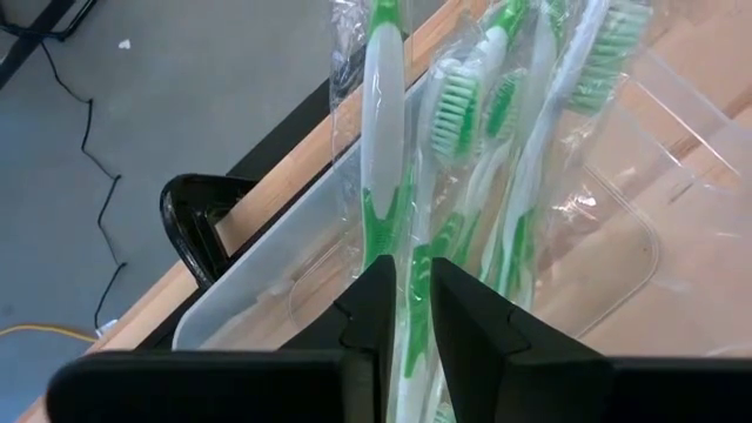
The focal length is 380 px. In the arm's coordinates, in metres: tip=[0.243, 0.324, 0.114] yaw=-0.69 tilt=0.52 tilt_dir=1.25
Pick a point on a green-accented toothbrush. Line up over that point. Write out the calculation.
Green-accented toothbrush: at (384, 178)
Spot straight below the gripper: (424, 277)
Error right in the picture ≈ -0.010 m
Error up in the picture ≈ 0.033 m
Picture right, in the arm's axes = (cos(yaw), sin(yaw)) = (cos(-0.69), sin(-0.69)) = (0.771, -0.637)
Picture up, in the arm's axes = (-sin(yaw), cos(yaw)) = (0.637, 0.771)
Move = error right * picture right + error up * picture up = -0.010 * (0.771, -0.637) + 0.033 * (0.637, 0.771) = (0.013, 0.032) m
Goal = tip + move = (0.243, 0.324) + (0.013, 0.032) = (0.256, 0.356) m
Length of the move = sqrt(0.013^2 + 0.032^2) = 0.035 m
Lined up already (within 0.02 m)? 0.035 >= 0.02, so no
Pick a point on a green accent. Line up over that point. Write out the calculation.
Green accent: at (390, 18)
Spot straight below the gripper: (424, 277)
Error right in the picture ≈ -0.004 m
Error up in the picture ≈ 0.072 m
Picture right, in the arm's axes = (cos(yaw), sin(yaw)) = (cos(-0.69), sin(-0.69)) = (0.771, -0.637)
Picture up, in the arm's axes = (-sin(yaw), cos(yaw)) = (0.637, 0.771)
Move = error right * picture right + error up * picture up = -0.004 * (0.771, -0.637) + 0.072 * (0.637, 0.771) = (0.043, 0.058) m
Goal = tip + move = (0.243, 0.324) + (0.043, 0.058) = (0.286, 0.382) m
Length of the move = sqrt(0.043^2 + 0.058^2) = 0.072 m
Lined up already (within 0.02 m)? 0.072 >= 0.02, so no
